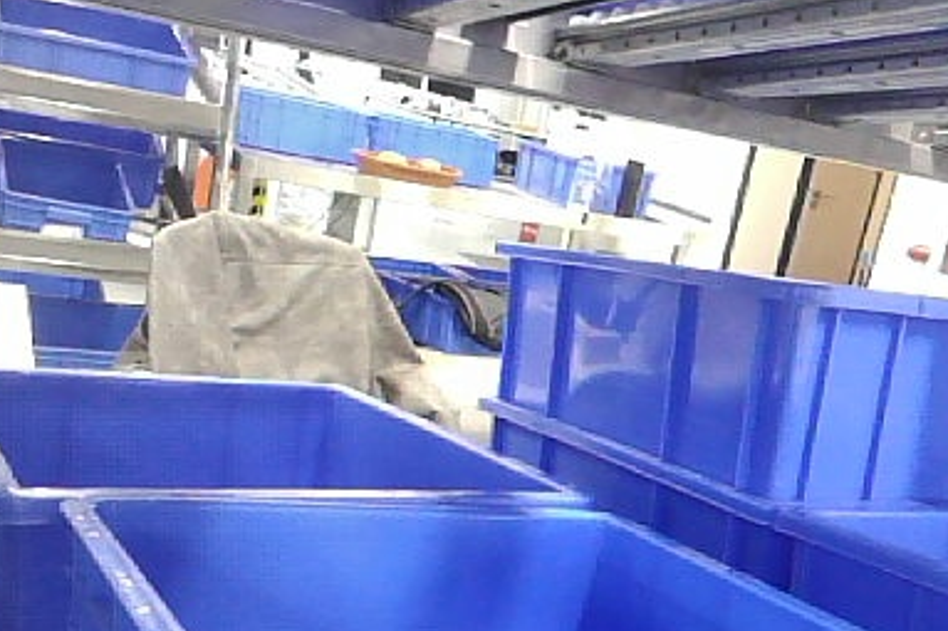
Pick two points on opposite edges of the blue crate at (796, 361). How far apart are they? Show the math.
Actual span ≈ 15.0 cm
Edge pixels: (779, 500), (807, 284)
Span in the image = √((807 − 779)² + (500 − 284)²) = 218 px
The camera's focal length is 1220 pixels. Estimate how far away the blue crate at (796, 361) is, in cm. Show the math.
Depth = focal length × actual span / span in the image = 1220 × 15.0 / 218 = 83.9 cm
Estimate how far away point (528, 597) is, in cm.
71.2
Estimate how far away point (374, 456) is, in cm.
103.0
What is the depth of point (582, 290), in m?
1.070
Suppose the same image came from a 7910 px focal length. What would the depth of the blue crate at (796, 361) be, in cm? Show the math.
Depth = focal length × actual span / span in the image = 7910 × 15.0 / 218 = 544.3 cm
